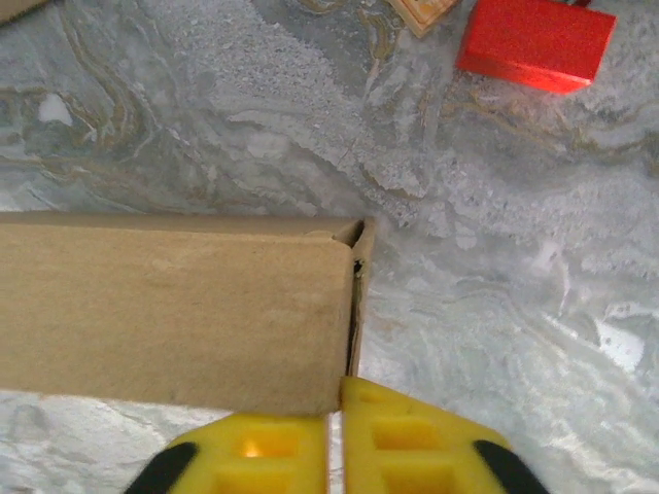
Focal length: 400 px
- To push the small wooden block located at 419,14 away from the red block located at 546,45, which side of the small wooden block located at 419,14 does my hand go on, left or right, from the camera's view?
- Right.
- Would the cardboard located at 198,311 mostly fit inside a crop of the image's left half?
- Yes.
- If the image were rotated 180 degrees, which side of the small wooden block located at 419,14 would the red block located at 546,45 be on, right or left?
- Left.
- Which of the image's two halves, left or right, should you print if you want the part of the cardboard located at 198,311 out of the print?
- Right.
